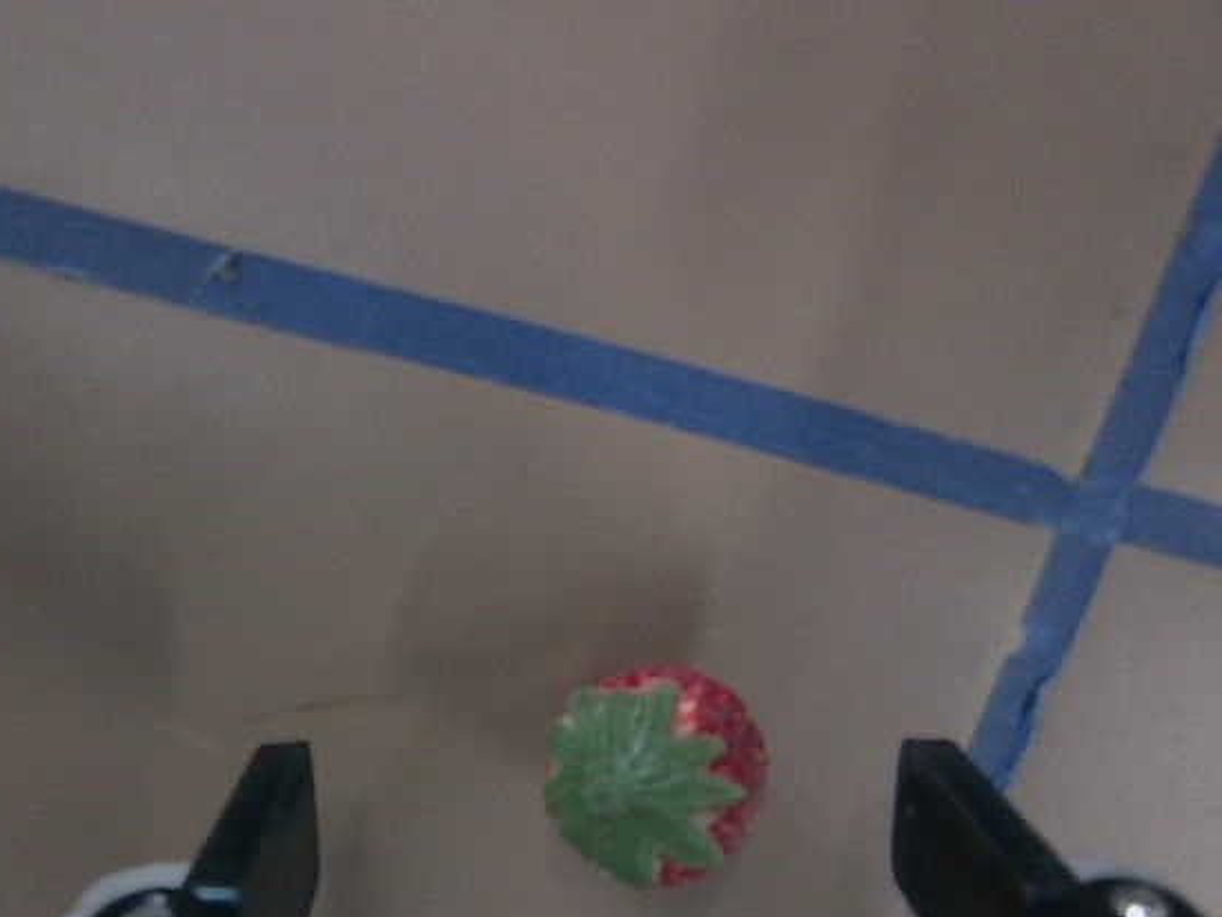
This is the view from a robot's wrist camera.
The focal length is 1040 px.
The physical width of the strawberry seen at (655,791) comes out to 3.0 cm.
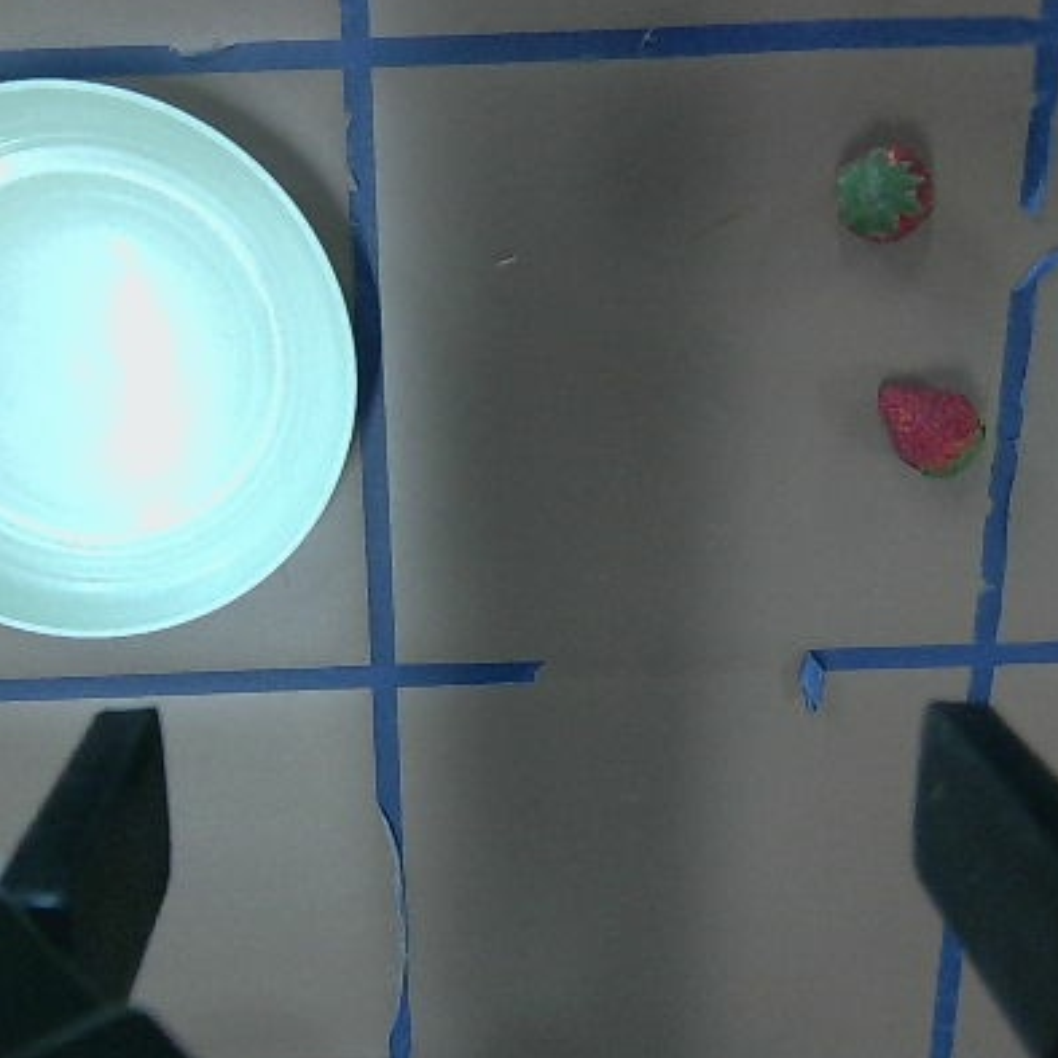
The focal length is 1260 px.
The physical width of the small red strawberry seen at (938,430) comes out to 3.4 cm.
